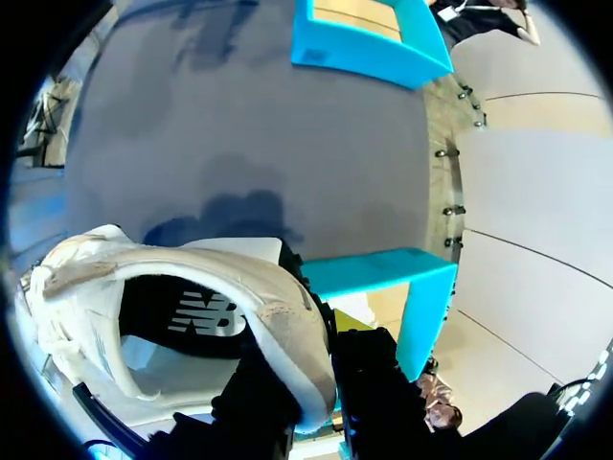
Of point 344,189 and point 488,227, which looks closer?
point 344,189

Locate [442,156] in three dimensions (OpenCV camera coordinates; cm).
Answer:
(98.3, -63.8, 132.4)

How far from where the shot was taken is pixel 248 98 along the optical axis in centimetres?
28.9

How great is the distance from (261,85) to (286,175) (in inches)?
7.42

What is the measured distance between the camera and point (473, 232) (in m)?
1.348

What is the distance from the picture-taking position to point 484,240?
48.82 inches

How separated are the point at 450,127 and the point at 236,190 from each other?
73.11 inches

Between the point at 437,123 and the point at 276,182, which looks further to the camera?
the point at 437,123

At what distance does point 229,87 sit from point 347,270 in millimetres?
406

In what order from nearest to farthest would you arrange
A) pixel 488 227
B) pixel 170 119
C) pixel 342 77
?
pixel 170 119 → pixel 342 77 → pixel 488 227

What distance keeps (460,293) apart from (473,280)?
0.238 meters

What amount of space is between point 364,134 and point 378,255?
0.254m

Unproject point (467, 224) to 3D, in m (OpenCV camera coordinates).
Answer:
(1.274, -0.095, 1.402)

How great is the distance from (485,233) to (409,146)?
1405mm

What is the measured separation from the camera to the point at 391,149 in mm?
388

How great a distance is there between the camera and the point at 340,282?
301 mm

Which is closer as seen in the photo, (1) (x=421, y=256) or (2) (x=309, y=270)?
(2) (x=309, y=270)

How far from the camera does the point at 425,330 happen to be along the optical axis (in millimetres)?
415

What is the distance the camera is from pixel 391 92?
355mm

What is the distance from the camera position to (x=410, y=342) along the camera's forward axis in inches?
18.65

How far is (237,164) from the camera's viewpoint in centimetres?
31.6

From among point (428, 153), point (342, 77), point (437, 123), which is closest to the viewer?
point (342, 77)

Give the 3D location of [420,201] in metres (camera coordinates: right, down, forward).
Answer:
(0.240, -0.082, 0.440)
